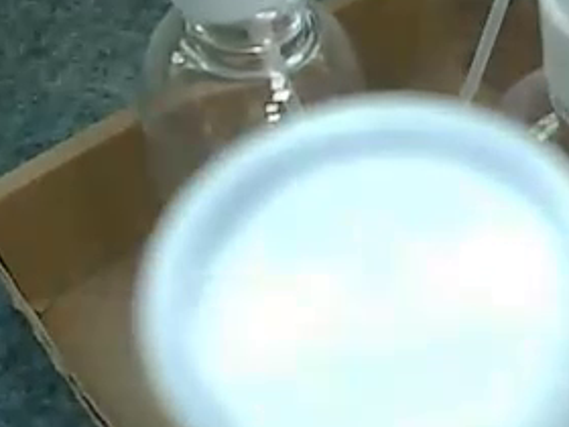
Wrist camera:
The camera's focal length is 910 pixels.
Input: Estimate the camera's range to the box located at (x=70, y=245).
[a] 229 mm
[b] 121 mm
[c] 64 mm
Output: [a] 229 mm
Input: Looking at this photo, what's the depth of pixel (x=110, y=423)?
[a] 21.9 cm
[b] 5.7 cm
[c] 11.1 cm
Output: [a] 21.9 cm
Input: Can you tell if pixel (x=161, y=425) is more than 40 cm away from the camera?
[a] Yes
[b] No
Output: [b] No
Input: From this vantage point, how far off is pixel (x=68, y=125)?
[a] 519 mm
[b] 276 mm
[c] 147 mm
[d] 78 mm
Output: [b] 276 mm
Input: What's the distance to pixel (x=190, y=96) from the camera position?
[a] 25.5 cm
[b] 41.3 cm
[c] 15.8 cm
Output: [c] 15.8 cm
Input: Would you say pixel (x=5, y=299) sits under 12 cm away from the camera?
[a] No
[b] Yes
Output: [a] No
